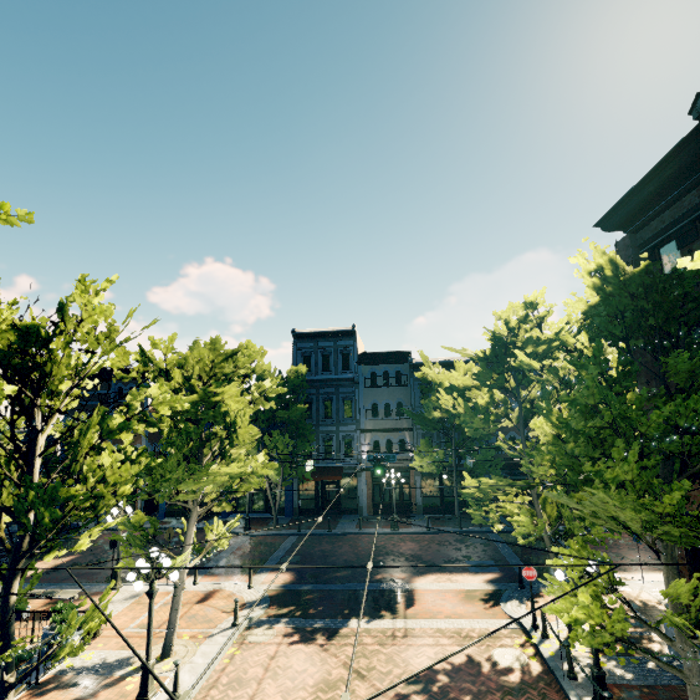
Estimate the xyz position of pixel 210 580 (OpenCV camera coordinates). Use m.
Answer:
(-6.53, 10.85, 19.19)

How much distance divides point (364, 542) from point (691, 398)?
20620 millimetres

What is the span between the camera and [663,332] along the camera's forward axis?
771 cm

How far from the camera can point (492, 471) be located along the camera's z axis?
2516 cm

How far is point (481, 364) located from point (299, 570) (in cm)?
1377

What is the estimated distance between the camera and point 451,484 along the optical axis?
29.6 m

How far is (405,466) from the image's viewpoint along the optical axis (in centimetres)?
2987

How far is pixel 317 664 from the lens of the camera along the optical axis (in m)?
12.3

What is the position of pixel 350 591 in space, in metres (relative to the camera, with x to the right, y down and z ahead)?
(0.03, 10.29, 17.21)

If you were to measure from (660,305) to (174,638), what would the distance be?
16.1 metres

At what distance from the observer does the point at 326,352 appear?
32.5m

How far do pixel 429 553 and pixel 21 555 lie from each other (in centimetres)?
1842

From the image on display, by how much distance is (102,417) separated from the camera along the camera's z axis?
8671 mm

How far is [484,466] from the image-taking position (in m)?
25.2

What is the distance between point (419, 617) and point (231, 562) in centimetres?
1112

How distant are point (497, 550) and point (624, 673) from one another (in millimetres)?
10740

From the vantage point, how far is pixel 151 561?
1139 centimetres

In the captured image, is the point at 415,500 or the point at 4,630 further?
the point at 415,500

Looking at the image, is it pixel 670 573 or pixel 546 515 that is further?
pixel 546 515

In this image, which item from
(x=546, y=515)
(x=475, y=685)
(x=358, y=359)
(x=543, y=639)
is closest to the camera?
(x=475, y=685)

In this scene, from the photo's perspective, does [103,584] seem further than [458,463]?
No

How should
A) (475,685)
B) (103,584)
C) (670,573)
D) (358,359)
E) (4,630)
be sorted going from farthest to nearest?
1. (358,359)
2. (103,584)
3. (475,685)
4. (4,630)
5. (670,573)

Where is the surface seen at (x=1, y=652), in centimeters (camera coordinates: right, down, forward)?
(-663, 577, 792)
